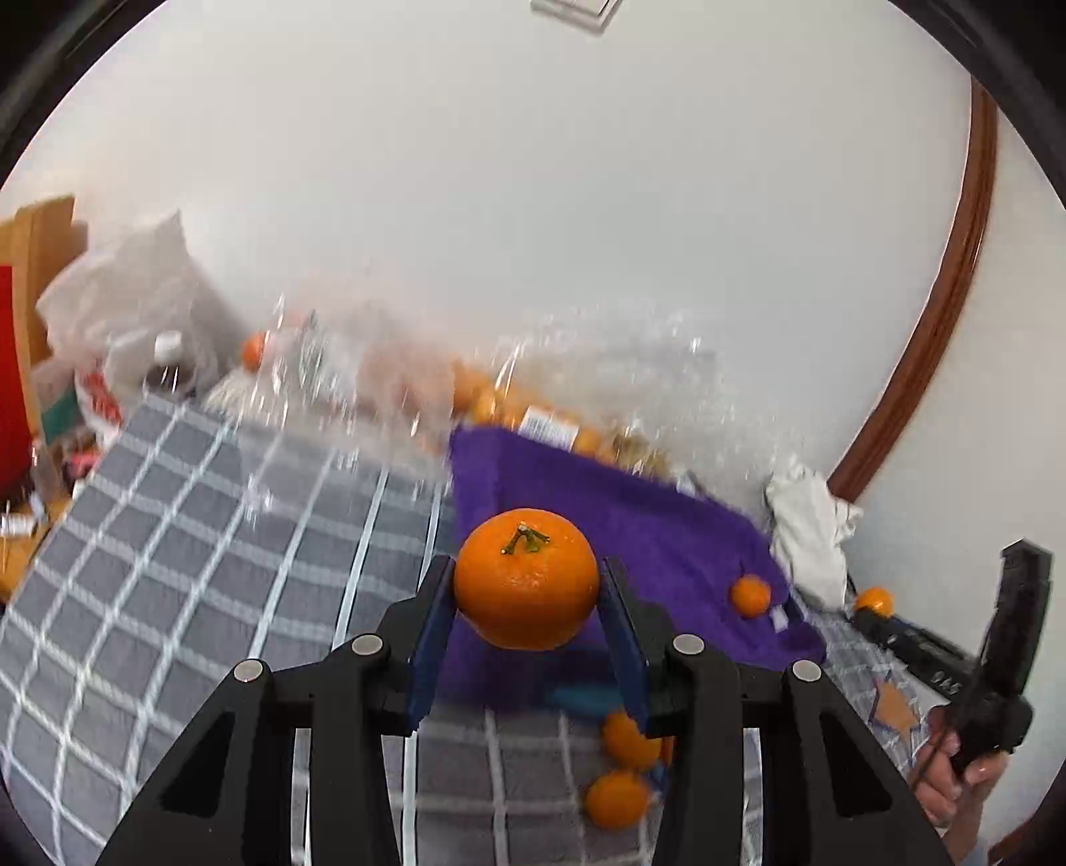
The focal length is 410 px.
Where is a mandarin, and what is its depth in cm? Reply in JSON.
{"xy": [527, 578], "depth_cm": 10.1}
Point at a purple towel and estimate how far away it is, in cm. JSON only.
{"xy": [620, 513], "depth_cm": 38.5}
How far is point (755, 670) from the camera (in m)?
0.071
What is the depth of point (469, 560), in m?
0.108
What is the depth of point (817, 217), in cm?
38.9
